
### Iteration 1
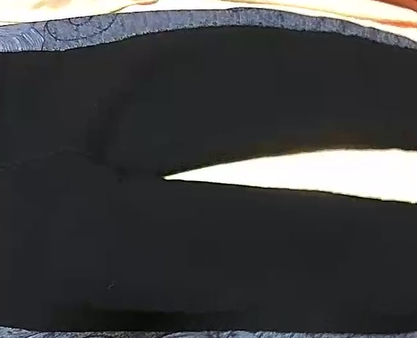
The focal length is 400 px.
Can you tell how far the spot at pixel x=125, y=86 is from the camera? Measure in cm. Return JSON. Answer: {"estimate_cm": 36.8}

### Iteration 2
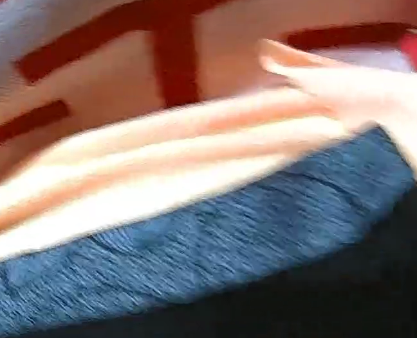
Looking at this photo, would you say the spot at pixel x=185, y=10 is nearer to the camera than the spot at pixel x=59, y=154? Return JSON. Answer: {"estimate": true}
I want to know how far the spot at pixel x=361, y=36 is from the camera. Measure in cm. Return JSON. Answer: {"estimate_cm": 17.3}

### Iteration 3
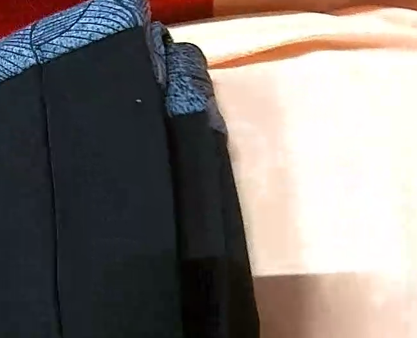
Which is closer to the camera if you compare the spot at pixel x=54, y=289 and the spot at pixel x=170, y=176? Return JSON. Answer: {"estimate": "spot at pixel x=54, y=289"}
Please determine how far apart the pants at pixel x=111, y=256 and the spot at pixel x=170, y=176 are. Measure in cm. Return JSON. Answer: {"estimate_cm": 3.6}
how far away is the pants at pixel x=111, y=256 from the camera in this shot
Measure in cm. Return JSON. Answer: {"estimate_cm": 12.6}
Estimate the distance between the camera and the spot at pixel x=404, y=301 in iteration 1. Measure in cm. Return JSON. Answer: {"estimate_cm": 31.3}
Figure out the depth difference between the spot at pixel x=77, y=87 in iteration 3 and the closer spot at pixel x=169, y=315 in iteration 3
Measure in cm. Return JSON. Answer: {"estimate_cm": 4.0}
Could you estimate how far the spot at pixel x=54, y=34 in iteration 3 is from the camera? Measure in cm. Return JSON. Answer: {"estimate_cm": 17.1}
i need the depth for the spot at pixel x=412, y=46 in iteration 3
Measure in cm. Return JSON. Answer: {"estimate_cm": 21.7}
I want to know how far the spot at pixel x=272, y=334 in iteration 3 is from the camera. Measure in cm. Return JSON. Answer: {"estimate_cm": 15.5}
